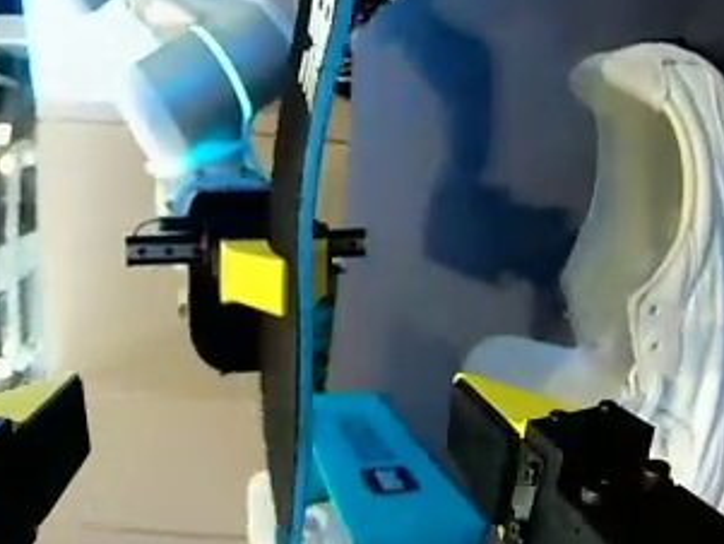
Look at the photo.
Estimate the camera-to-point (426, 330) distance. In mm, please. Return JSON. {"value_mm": 651}
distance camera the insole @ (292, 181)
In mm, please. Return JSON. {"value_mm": 176}
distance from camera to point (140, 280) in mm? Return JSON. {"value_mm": 2354}
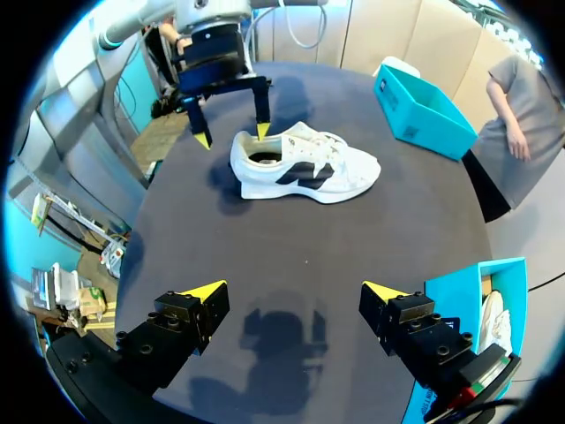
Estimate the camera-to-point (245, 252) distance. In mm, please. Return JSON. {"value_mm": 308}
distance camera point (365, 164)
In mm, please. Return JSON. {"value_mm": 332}
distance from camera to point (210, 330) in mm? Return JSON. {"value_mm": 79}
